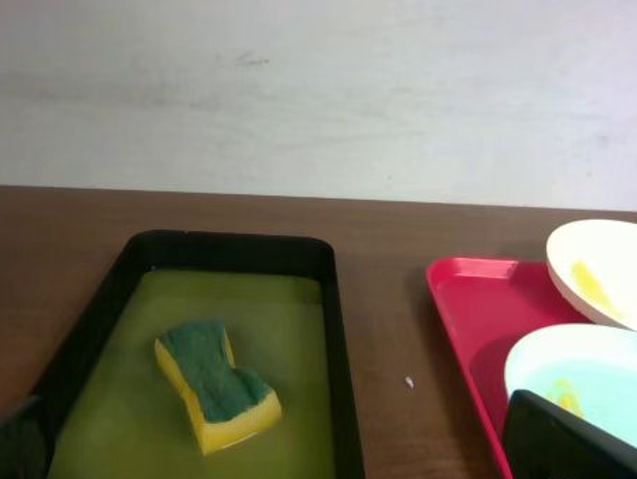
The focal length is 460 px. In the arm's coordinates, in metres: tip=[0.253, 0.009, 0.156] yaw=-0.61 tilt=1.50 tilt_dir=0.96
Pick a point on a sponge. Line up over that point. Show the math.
Sponge: at (231, 401)
Spot straight below the gripper: below the picture
Gap right in the picture ≈ -0.025 m
Gap up in the picture ≈ 0.135 m
Picture right, in the arm's axes = (cos(yaw), sin(yaw)) = (cos(-0.61), sin(-0.61)) = (0.820, -0.573)
Picture up, in the arm's axes = (-sin(yaw), cos(yaw)) = (0.573, 0.820)
Move = gap right × picture right + gap up × picture up = -0.025 × (0.820, -0.573) + 0.135 × (0.573, 0.820) = (0.057, 0.125) m
New position = tip + move = (0.253, 0.009) + (0.057, 0.125) = (0.310, 0.134) m
Length of the move = √(0.057² + 0.125²) = 0.137 m
Lined up before moving (within 0.02 m)? 0.137 ≥ 0.02, so no
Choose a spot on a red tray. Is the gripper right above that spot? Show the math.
Red tray: at (496, 295)
Spot straight below the gripper: below the picture
Gap right in the picture ≈ 0.212 m
Gap up in the picture ≈ 0.297 m
Picture right, in the arm's axes = (cos(yaw), sin(yaw)) = (cos(-0.61), sin(-0.61)) = (0.820, -0.573)
Picture up, in the arm's axes = (-sin(yaw), cos(yaw)) = (0.573, 0.820)
Move = gap right × picture right + gap up × picture up = 0.212 × (0.820, -0.573) + 0.297 × (0.573, 0.820) = (0.344, 0.122) m
New position = tip + move = (0.253, 0.009) + (0.344, 0.122) = (0.597, 0.131) m
Length of the move = √(0.344² + 0.122²) = 0.365 m
Lined up (within 0.02 m)? 0.365 ≥ 0.02, so no
